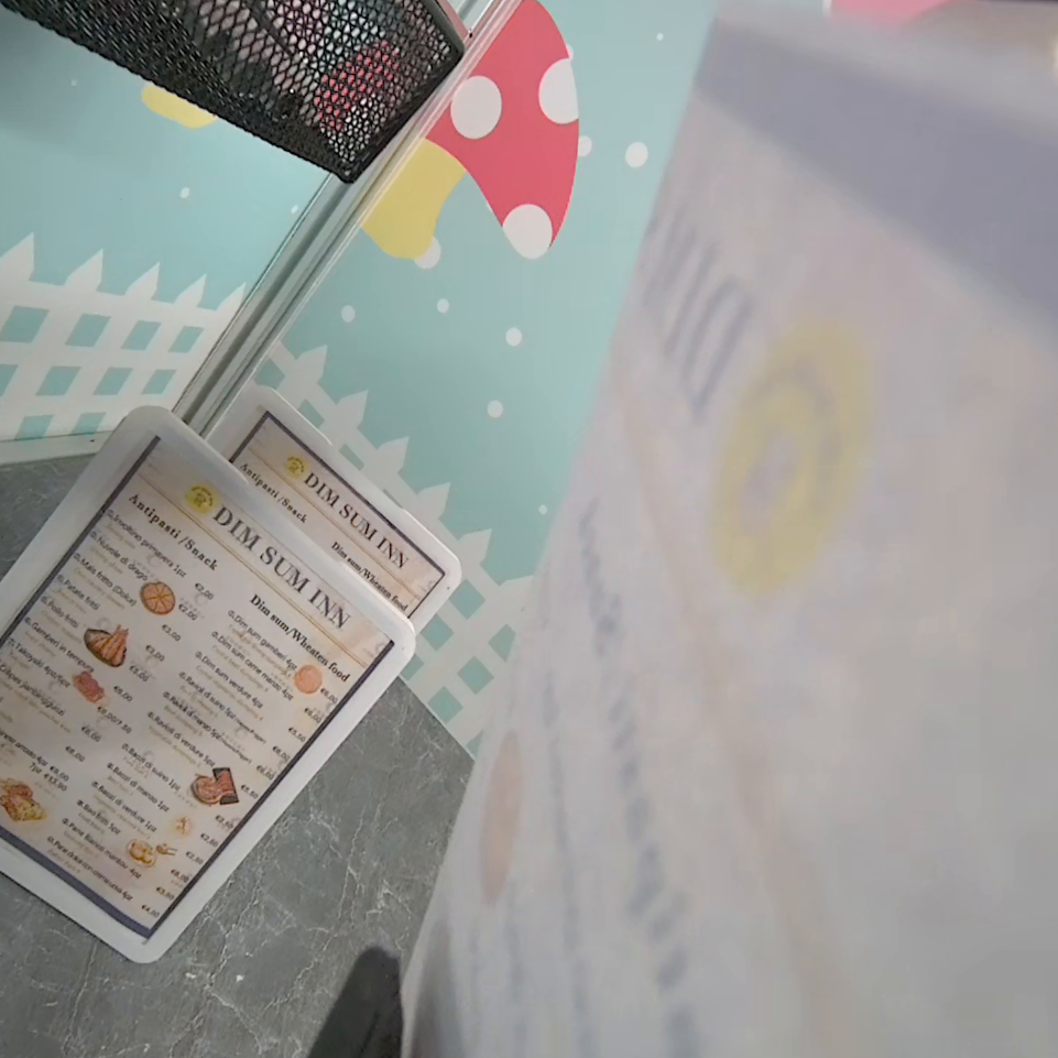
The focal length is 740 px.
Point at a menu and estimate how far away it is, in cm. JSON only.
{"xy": [188, 651], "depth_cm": 35.8}
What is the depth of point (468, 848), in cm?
9.2
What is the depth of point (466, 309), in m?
0.705
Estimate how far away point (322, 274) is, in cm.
73.1
